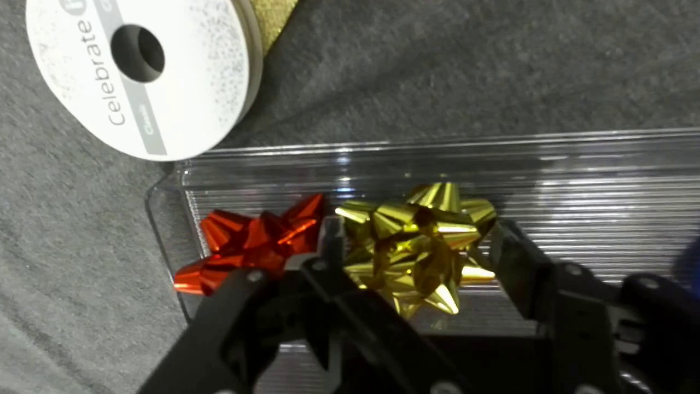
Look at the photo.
* **true distance point (507, 365) to the red bow at (257, 241) (m):** 0.100
* **true distance point (94, 153) to the gold bow at (410, 247) (m):** 0.151
* **true distance point (111, 139) to point (672, 302) (m):** 0.194
* **true distance point (416, 100) to point (600, 46) (m):** 0.066
